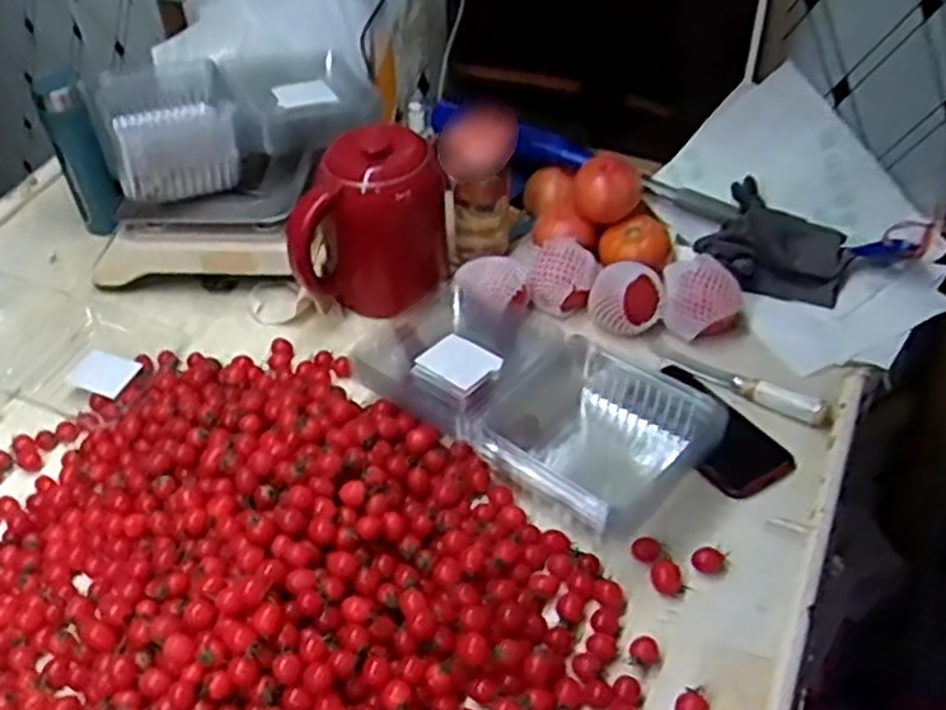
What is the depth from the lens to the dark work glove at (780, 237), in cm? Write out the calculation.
Edge pixels: (710, 233), (832, 308)
Real size across the line of sight ~ 16.6 cm
Size in the image = sqrt((832 - 710)**2 + (308 - 233)**2) = 143 px
Focal length ~ 840 px
Depth = focal length * real size / size in the image = 840 * 16.6 / 143 = 97.5 cm
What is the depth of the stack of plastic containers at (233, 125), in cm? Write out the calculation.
Edge pixels: (104, 145), (377, 92)
Real size across the line of sight ~ 37.1 cm
Size in the image = sqrt((377 - 104)**2 + (145 - 92)**2) = 278 px
Depth = focal length * real size / size in the image = 840 * 37.1 / 278 = 112.1 cm
